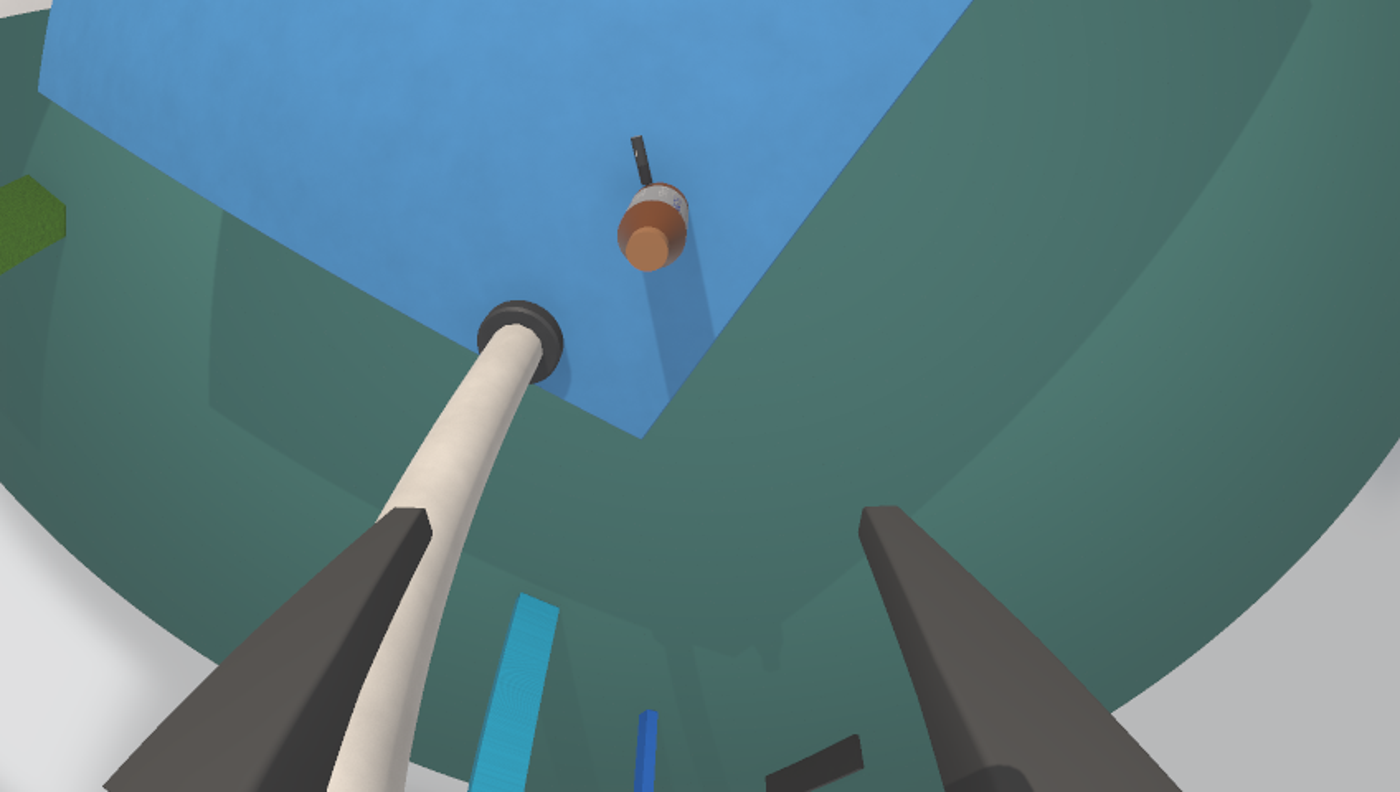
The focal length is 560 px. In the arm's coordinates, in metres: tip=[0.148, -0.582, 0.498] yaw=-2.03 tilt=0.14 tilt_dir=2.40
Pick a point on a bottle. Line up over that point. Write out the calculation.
Bottle: pixel (654, 226)
Going straight down, the gripper lands at: (688, 171)
Offset right in the picture ≈ -0.021 m
Offset up in the picture ≈ -0.023 m
Picture right, in the arm's axes = (cos(yaw), sin(yaw)) = (cos(-2.03), sin(-2.03)) = (-0.443, -0.896)
Picture up, in the arm's axes = (-sin(yaw), cos(yaw)) = (0.896, -0.443)
Move = offset right × picture right + offset up × picture up = -0.021 × (-0.443, -0.896) + (-0.023) × (0.896, -0.443) = (-0.011, 0.029) m
New position = tip + move = (0.148, -0.582) + (-0.011, 0.029) = (0.137, -0.553) m
Length of the move = √((-0.011)² + 0.029²) = 0.031 m
Lined up before the move (within 0.02 m)? 0.031 ≥ 0.02, so no
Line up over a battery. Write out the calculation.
Battery: pixel (641, 159)
Going straight down, the gripper lands at: (688, 171)
Offset right in the picture ≈ -0.040 m
Offset up in the picture ≈ 0.014 m
Picture right, in the arm's axes = (cos(yaw), sin(yaw)) = (cos(-2.03), sin(-2.03)) = (-0.443, -0.896)
Picture up, in the arm's axes = (-sin(yaw), cos(yaw)) = (0.896, -0.443)
Move = offset right × picture right + offset up × picture up = -0.040 × (-0.443, -0.896) + 0.014 × (0.896, -0.443) = (0.030, 0.030) m
New position = tip + move = (0.148, -0.582) + (0.030, 0.030) = (0.178, -0.552) m
Length of the move = √(0.030² + 0.030²) = 0.042 m
Lined up before the move (within 0.02 m)? 0.042 ≥ 0.02, so no
